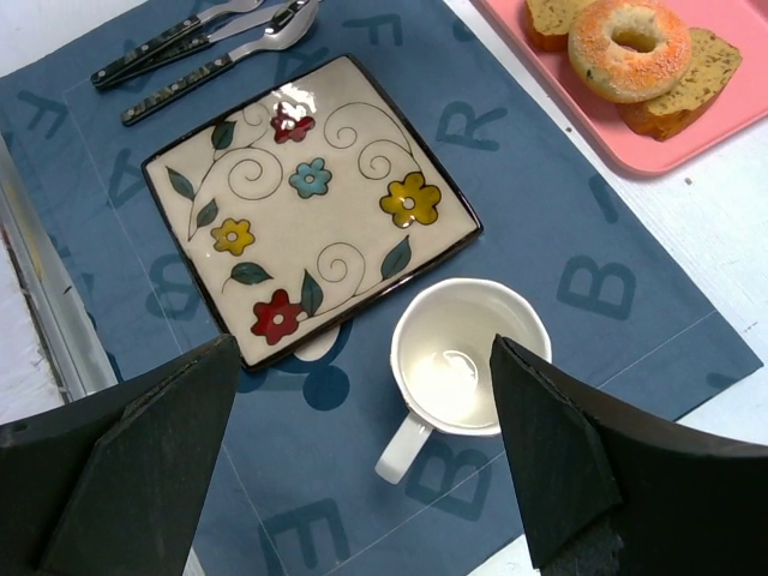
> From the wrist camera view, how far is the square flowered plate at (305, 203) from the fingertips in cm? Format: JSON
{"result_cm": 26.1}
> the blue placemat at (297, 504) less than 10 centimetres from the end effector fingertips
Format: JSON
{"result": false}
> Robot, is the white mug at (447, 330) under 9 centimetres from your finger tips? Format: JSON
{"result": false}
